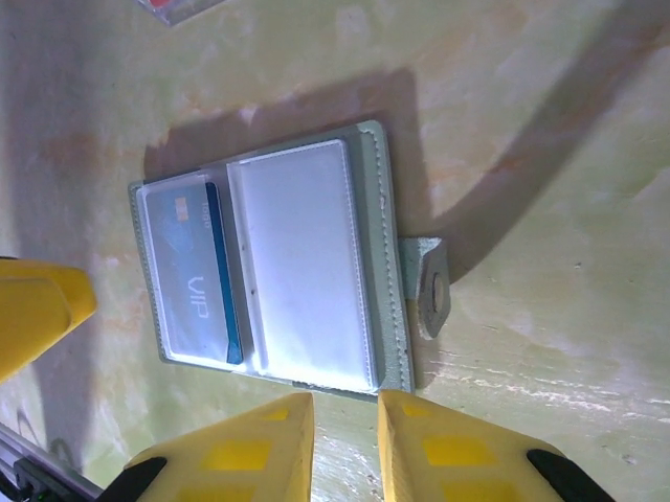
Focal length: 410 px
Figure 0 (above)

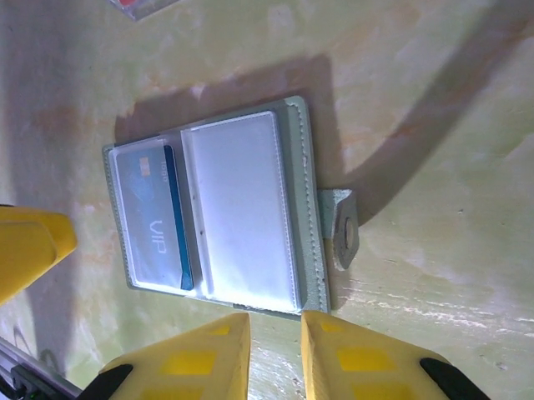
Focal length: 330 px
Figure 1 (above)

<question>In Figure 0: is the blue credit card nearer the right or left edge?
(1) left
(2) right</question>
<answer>1</answer>
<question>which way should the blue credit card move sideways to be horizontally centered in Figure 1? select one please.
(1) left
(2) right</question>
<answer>2</answer>
